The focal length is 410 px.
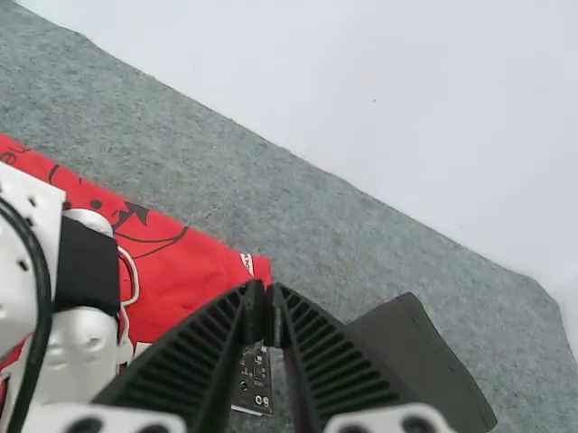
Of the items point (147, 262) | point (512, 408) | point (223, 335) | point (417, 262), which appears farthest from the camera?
point (417, 262)

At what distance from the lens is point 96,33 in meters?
0.558

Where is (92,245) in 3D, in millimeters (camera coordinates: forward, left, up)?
(153, 77, -11)

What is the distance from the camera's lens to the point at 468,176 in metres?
0.588

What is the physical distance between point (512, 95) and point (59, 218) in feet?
1.745

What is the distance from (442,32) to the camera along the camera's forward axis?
48.6 cm

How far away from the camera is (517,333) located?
0.556m

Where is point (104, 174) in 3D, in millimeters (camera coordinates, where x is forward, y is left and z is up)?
(412, 195, 43)

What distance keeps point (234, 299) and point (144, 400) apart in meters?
0.046

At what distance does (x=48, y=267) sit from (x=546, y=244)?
0.687m

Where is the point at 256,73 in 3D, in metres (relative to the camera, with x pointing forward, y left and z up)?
(0.553, 0.057, 0.195)

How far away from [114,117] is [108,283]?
1.283 feet

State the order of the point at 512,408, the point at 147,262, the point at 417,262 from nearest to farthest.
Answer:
the point at 147,262 → the point at 512,408 → the point at 417,262

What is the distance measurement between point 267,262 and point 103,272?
0.255m

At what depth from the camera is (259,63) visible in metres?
0.544

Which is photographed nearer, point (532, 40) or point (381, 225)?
point (532, 40)

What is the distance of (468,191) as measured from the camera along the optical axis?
1.980ft

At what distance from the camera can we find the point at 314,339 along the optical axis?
0.103 meters

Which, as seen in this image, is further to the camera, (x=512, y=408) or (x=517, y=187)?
(x=517, y=187)

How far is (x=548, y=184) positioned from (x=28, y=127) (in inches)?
25.52

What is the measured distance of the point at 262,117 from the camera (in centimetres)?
58.8

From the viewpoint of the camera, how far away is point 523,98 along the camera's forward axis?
0.515 m
